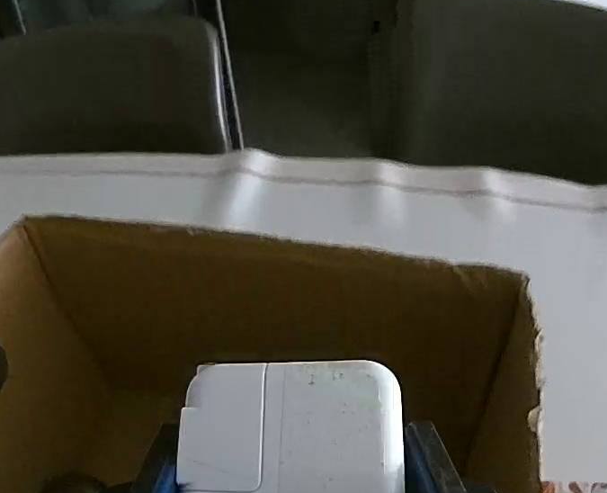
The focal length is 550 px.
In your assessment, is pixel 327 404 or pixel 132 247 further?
pixel 132 247

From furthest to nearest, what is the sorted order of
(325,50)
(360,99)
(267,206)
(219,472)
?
(325,50)
(360,99)
(267,206)
(219,472)

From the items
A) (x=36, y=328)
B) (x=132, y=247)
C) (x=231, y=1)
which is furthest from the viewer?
(x=231, y=1)

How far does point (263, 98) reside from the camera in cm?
208.7

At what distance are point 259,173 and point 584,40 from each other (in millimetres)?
416

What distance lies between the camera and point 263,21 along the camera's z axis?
2742 mm

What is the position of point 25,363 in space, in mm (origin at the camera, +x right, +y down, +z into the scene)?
(-144, 58, 258)

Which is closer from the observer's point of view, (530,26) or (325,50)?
(530,26)

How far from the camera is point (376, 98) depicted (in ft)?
5.45

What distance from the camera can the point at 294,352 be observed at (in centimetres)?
25.9

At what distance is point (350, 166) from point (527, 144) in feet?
0.84

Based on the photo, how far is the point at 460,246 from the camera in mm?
431

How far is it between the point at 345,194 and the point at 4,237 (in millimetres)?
311

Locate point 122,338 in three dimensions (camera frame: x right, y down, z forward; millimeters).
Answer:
(-100, 50, 293)

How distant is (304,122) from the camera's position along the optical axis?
6.366 ft

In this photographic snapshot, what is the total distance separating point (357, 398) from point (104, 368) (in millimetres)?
262

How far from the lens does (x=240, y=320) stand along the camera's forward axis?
0.25 m

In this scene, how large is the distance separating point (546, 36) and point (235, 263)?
54.0 cm

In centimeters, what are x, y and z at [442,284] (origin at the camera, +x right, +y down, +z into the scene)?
(5.2, 1.4, 20.4)

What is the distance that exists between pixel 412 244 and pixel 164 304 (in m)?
0.24

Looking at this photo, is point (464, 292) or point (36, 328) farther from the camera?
point (36, 328)

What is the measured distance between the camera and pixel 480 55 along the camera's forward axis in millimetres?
611

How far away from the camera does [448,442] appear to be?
0.918 ft
